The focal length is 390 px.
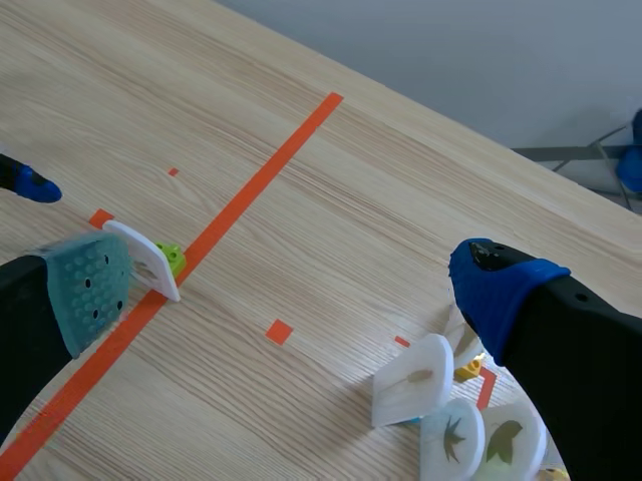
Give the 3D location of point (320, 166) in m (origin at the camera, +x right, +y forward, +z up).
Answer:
(-0.009, 0.485, 0.088)

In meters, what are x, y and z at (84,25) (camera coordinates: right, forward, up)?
(-0.337, 0.538, 0.297)

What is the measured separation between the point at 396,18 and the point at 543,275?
1168 millimetres

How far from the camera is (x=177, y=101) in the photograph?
49.8cm

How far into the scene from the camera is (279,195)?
1.487ft

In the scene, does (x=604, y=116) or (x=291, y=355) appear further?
(x=604, y=116)

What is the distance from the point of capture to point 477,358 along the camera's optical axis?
37.2cm

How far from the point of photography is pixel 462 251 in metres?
0.111

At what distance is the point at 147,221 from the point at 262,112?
0.207 metres

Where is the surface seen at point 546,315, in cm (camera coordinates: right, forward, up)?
(4.6, 8.3, -1.6)

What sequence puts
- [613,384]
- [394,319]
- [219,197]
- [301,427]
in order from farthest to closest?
[219,197]
[394,319]
[301,427]
[613,384]

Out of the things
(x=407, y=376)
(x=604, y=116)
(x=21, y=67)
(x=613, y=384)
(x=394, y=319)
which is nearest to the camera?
(x=613, y=384)

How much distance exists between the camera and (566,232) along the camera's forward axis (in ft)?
1.633

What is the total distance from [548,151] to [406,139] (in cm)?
114.6

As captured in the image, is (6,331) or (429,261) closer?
(6,331)

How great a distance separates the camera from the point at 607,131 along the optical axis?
1301 millimetres

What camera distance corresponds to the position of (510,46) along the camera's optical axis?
42.70 inches

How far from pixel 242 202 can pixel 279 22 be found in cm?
89.8

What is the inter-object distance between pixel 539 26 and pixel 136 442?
1.234m

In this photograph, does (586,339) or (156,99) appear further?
(156,99)

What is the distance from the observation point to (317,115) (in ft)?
1.725

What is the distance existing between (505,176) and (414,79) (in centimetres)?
82.5

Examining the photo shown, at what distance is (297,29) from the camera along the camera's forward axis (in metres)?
1.140
